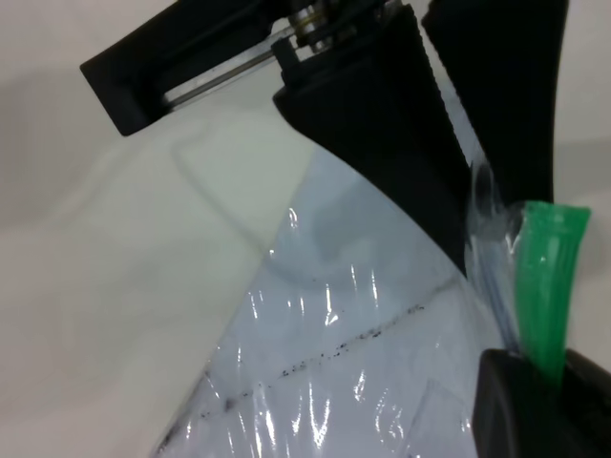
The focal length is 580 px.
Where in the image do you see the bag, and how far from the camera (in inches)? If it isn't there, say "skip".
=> 363,363, 10.7 inches
